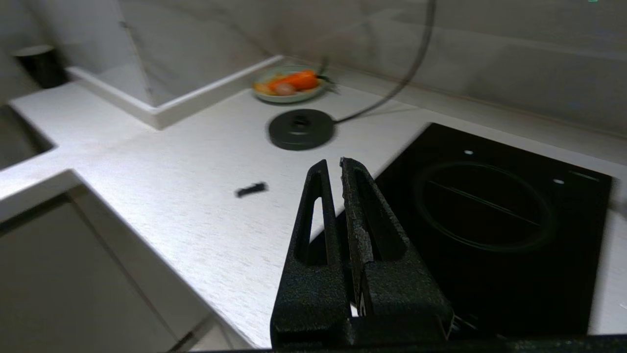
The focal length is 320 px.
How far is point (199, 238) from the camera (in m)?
0.452
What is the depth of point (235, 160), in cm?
59.4
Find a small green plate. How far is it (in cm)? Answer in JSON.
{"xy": [316, 91], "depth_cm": 76.0}
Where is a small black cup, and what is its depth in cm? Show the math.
Location: (37, 58)
Opposite edges: (28, 72), (57, 59)
Apparent size = sqrt((57 - 28)^2 + (72 - 59)^2) = 32 px
True size: about 8.4 cm
Depth = focal length * true size / apparent size = 320 * 8.4 / 32 = 84.0 cm
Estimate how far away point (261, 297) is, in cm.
37.7
